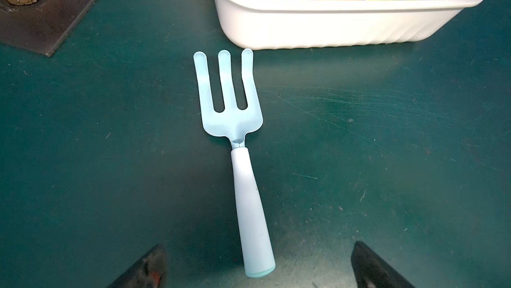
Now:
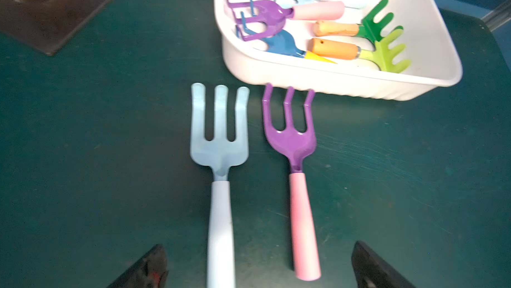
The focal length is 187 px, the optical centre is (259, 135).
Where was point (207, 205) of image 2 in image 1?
[229, 177]
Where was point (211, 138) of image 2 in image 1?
[222, 109]
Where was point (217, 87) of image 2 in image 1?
[220, 54]
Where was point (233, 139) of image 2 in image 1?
[245, 107]
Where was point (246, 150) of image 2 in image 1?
[260, 114]
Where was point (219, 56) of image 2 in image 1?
[216, 29]
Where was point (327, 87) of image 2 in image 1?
[335, 37]
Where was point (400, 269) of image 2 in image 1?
[452, 216]
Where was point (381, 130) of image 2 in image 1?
[402, 75]
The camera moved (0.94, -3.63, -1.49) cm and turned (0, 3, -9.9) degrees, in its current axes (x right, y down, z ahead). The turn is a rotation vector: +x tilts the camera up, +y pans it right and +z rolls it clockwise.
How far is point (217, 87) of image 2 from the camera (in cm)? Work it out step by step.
Same point in image 1: (220, 54)
Lens distortion: small, but non-square pixels can throw off triangulation
Depth ≈ 20.7 cm
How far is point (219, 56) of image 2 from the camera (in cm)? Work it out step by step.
Same point in image 1: (216, 29)
Lens distortion: small, but non-square pixels can throw off triangulation
Depth ≈ 25.3 cm
